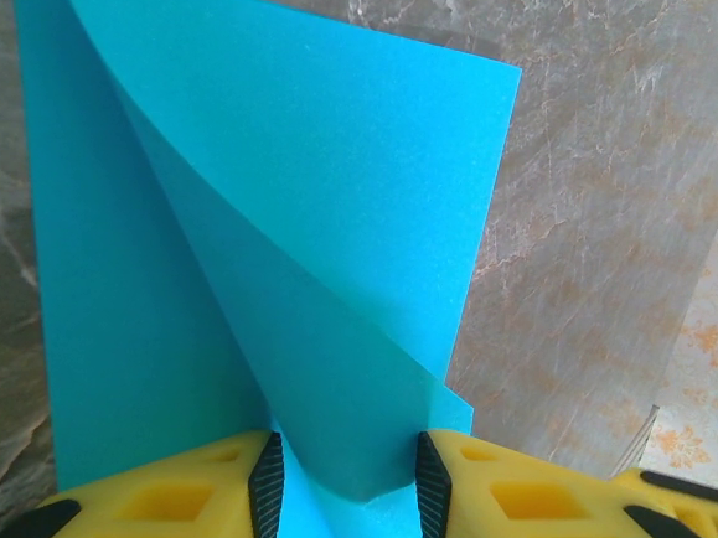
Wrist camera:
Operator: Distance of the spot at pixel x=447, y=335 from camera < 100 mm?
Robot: Nope
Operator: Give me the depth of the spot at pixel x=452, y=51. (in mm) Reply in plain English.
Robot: The camera is 94 mm from the spot at pixel x=452, y=51.
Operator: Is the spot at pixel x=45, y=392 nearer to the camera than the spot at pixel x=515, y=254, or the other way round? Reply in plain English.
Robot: The nearer one is the spot at pixel x=45, y=392.
